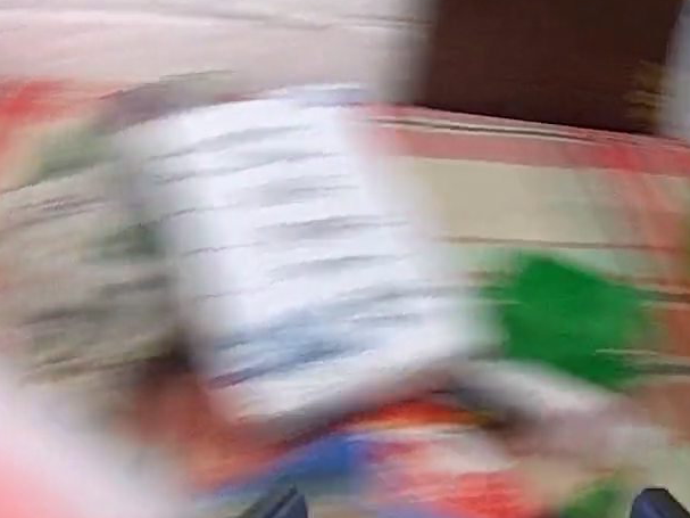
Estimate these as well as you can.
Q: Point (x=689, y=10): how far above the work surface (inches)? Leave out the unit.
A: 3.2
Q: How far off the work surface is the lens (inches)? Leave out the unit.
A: 8.4
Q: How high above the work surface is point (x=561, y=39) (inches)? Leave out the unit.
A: 1.9
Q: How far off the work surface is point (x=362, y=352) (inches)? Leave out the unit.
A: 1.6
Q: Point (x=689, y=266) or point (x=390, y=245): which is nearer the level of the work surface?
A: point (x=689, y=266)
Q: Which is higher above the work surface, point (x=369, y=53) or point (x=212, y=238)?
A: point (x=212, y=238)
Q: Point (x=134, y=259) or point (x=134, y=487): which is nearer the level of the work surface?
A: point (x=134, y=487)
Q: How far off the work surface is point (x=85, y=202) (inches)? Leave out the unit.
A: 2.0
